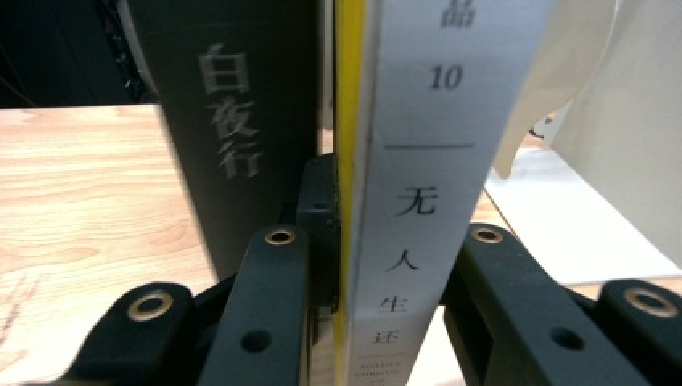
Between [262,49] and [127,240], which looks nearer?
[262,49]

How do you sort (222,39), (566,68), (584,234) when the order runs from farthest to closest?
(584,234)
(566,68)
(222,39)

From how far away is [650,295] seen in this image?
0.201 ft

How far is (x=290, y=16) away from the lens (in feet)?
0.23

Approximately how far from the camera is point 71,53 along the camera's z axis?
1.12 metres

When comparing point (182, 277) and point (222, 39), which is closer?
point (222, 39)

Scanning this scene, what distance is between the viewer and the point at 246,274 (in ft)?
0.21

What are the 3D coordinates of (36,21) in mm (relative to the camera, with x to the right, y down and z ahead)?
(-899, -506, 1027)

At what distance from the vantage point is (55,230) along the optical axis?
0.676 ft

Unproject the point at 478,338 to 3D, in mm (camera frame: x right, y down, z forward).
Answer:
(29, 30, 71)

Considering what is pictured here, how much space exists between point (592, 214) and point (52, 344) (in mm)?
317

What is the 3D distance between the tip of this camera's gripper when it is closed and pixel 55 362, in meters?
0.15

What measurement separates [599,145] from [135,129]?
365 mm

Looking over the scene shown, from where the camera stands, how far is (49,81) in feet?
3.68

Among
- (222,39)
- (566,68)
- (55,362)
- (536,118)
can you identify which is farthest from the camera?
(536,118)

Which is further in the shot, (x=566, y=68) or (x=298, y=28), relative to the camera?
(x=566, y=68)

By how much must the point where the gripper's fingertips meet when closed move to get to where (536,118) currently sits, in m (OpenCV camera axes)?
(0.100, -0.048, 0.082)

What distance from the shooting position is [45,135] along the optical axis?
0.28 meters

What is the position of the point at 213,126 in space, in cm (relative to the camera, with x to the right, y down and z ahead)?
(-2.9, -1.5, 8.1)

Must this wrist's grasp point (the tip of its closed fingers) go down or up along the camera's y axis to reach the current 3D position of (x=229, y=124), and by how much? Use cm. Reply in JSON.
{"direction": "up", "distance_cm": 2.2}

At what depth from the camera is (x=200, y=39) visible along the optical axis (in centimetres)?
6.7

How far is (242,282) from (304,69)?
4.6 cm

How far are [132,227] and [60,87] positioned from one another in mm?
1289

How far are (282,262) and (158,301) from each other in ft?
0.07

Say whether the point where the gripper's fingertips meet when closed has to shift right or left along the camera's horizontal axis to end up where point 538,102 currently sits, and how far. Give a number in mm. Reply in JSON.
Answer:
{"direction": "right", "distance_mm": 98}

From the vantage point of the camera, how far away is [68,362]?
0.15 meters
